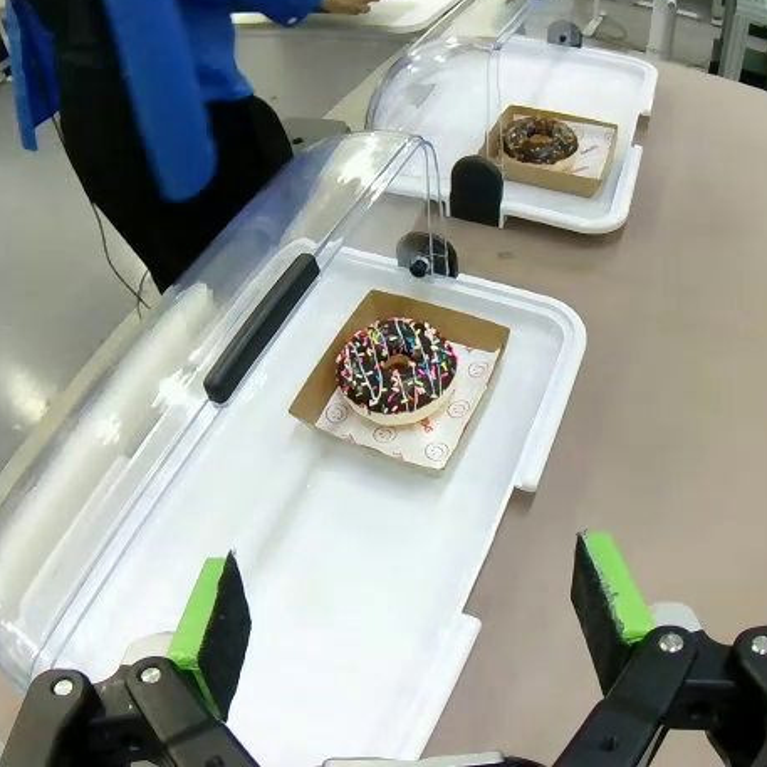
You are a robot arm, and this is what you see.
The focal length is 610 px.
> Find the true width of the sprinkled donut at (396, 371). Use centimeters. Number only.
8.9
